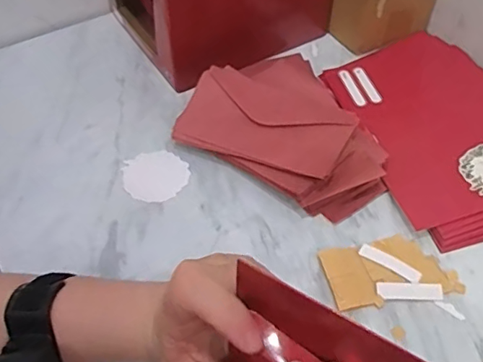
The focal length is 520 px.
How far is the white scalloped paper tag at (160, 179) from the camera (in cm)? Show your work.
Edge pixels: (122, 174), (190, 174)
Real size ≈ 7.3 cm
Apparent size = 190 − 122 = 68 px
Distance from the camera = focal length × real size ÷ apparent size = 520 × 7.3 ÷ 68 = 55.8 cm
